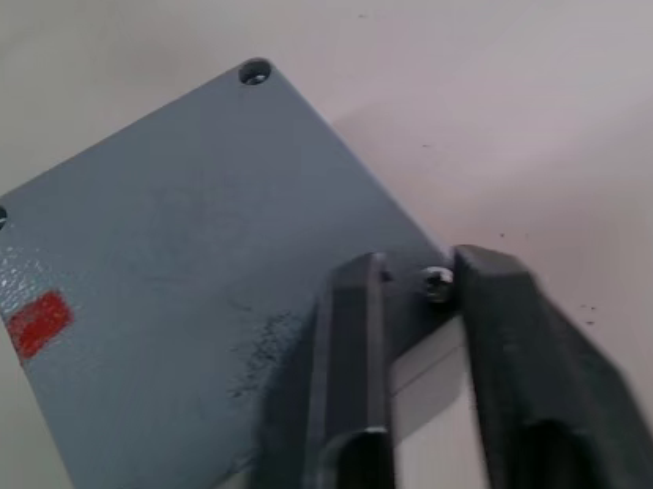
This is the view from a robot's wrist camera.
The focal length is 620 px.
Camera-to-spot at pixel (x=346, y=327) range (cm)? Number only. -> 8.5
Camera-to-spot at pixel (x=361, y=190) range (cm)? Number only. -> 11.6
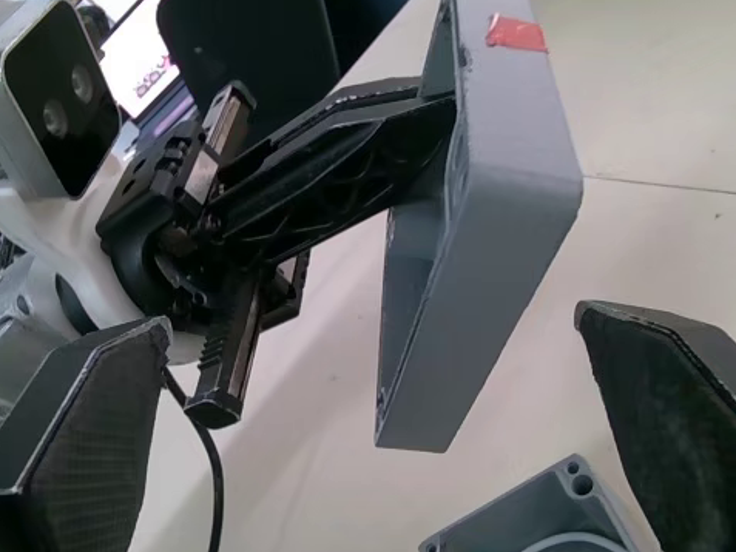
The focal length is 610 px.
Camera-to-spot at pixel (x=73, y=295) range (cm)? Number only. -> 18.1
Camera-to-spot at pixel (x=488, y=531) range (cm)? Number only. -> 22.1
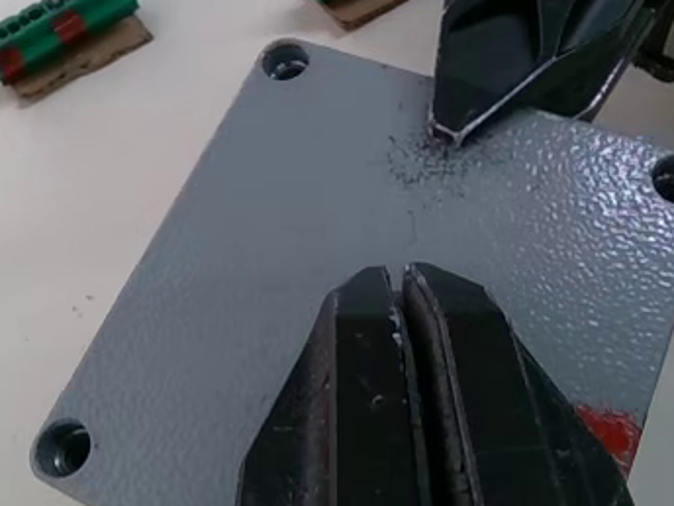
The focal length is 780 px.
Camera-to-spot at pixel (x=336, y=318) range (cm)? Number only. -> 8.2
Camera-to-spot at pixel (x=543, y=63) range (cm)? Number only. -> 11.6
